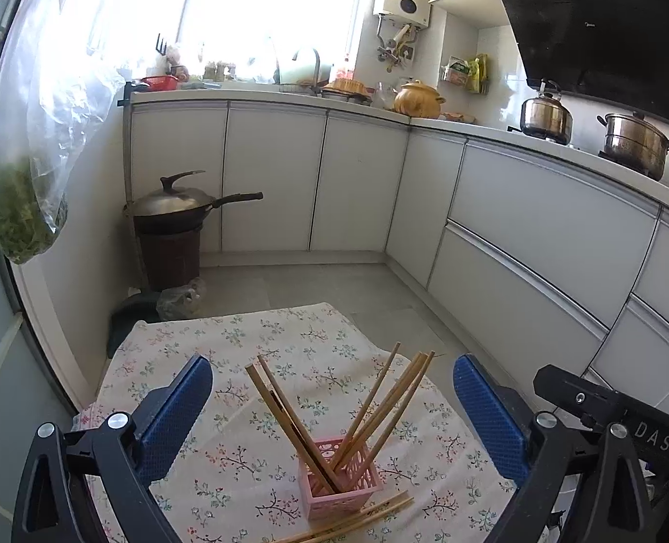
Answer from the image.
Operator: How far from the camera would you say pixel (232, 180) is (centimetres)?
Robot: It's 111 cm away.
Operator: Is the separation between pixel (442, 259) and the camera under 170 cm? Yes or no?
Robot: yes
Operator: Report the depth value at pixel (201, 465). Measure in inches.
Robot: Somewhere near 12 in.
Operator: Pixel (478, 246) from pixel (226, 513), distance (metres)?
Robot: My estimate is 0.99 m.
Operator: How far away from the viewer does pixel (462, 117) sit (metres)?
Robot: 1.39 m, roughly.
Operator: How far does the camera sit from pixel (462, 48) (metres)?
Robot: Around 1.29 m.
